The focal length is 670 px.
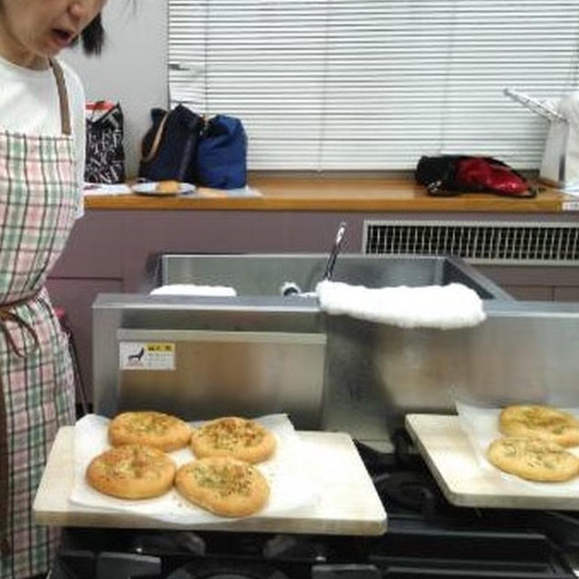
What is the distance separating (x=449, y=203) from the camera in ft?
7.80

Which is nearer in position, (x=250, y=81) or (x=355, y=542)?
(x=355, y=542)

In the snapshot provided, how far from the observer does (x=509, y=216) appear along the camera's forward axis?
2.39 meters

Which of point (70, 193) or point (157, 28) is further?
point (157, 28)

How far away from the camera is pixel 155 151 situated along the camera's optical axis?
257 cm

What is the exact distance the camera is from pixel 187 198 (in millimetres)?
2331

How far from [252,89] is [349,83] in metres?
0.40

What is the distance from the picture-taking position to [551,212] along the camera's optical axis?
94.3 inches

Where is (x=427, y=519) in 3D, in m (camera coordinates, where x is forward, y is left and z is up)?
(0.84, -0.17, -0.29)

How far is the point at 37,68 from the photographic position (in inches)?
45.1

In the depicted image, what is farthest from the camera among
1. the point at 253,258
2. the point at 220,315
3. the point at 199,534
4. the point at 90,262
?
the point at 90,262

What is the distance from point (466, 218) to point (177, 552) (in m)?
1.89

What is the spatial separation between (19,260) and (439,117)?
6.84 feet

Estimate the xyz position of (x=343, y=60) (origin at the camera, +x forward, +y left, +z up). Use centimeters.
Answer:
(268, -22, 92)

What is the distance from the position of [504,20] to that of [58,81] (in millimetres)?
2040

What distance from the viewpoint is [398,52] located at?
2672mm

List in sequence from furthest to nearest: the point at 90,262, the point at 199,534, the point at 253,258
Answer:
the point at 90,262 > the point at 253,258 > the point at 199,534

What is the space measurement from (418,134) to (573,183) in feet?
2.10

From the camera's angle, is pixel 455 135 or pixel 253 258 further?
pixel 455 135

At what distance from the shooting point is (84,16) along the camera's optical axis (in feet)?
3.37

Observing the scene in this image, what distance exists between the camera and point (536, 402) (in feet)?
3.53

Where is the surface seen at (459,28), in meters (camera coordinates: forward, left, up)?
(2.64, -0.67, 1.03)

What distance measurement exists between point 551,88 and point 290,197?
123 centimetres
